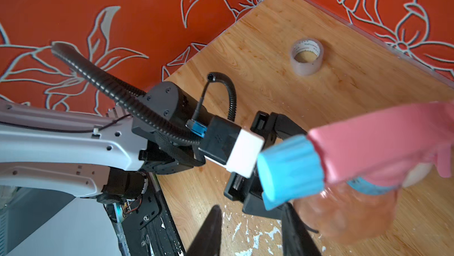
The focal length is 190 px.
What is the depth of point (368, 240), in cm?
36.7
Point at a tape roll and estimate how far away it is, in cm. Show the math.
Position in the image: (307, 44)
Edges: (304, 38), (310, 74)
Size in pixels = √((310 - 304)² + (74 - 38)²) = 36 px
Real size ≈ 10.4 cm
Distance = focal length × real size / size in pixels = 190 × 10.4 / 36 = 54.9 cm
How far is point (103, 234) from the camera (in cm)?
50.0
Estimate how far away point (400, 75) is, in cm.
48.5
